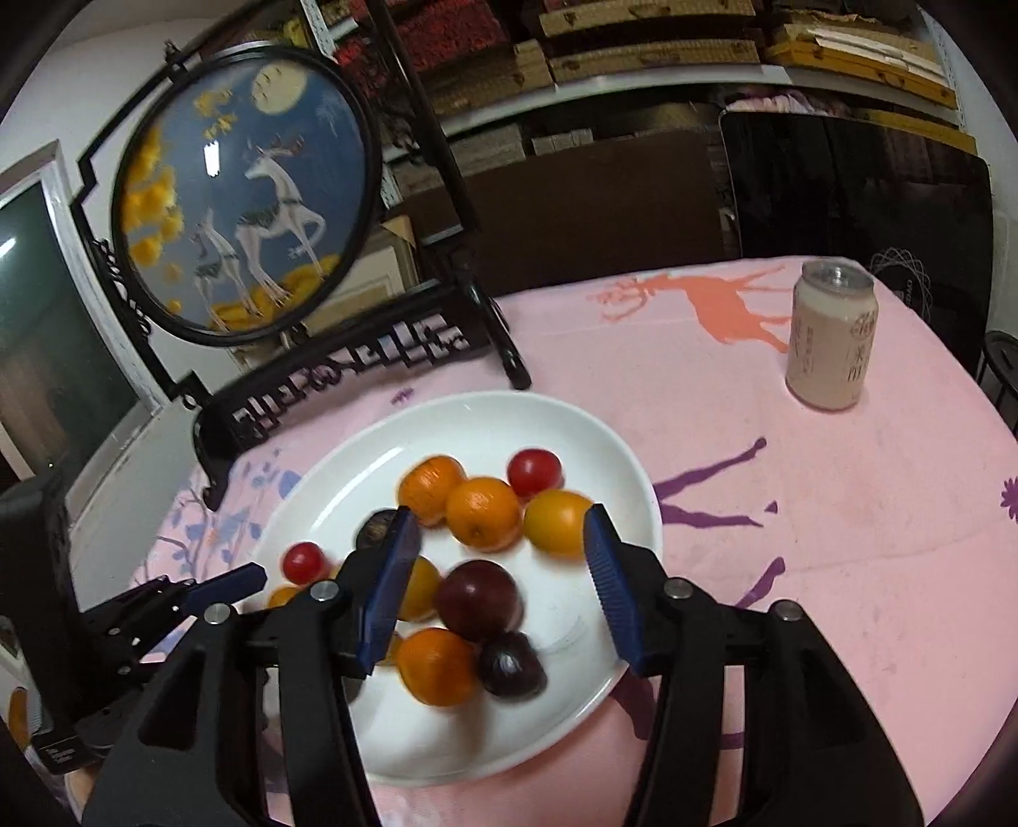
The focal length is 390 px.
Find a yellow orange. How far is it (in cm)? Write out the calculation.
Pixel: (558, 522)
Edges: (550, 557), (561, 488)
Apparent size = sqrt((561 - 550)^2 + (557 - 488)^2) = 70 px
Real size ≈ 3.4 cm
Distance from the camera = focal length * real size / apparent size = 390 * 3.4 / 70 = 18.9 cm
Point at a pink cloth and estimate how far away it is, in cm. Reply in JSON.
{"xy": [828, 509], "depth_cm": 15.4}
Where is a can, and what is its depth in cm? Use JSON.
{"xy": [831, 334], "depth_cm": 17.1}
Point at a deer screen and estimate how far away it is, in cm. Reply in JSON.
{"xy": [245, 191], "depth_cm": 25.4}
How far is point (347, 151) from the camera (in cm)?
26.3
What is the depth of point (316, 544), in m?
0.23
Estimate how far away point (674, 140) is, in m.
0.69
